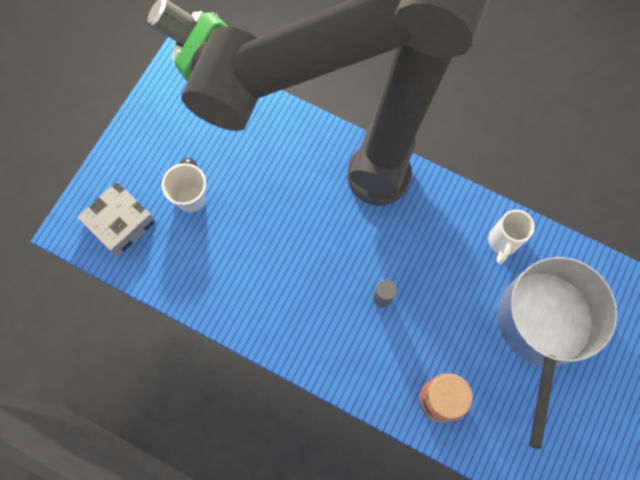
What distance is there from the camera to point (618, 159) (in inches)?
93.82

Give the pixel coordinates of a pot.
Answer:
(555, 321)

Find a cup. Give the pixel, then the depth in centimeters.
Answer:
(185, 187), 149.7 centimeters

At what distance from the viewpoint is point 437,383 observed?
128.4cm

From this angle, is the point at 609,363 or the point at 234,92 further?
the point at 609,363

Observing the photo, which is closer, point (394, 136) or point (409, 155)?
point (394, 136)

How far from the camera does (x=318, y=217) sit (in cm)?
148.4

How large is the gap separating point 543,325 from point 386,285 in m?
0.341

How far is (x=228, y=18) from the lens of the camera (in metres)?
2.527

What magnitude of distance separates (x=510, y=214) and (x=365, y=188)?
0.298 metres

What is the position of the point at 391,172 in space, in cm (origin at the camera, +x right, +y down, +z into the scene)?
(14.0, -13.3, 136.6)

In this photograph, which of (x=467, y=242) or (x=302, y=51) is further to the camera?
(x=467, y=242)

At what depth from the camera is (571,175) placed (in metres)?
2.365

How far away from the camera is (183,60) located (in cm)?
114.4

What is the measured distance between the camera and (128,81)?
8.040 ft

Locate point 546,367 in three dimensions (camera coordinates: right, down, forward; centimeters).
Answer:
(41.8, 23.5, 128.3)

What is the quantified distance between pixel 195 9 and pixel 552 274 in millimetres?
1702

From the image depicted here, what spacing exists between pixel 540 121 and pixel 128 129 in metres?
1.491

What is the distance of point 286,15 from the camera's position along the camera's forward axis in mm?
2532
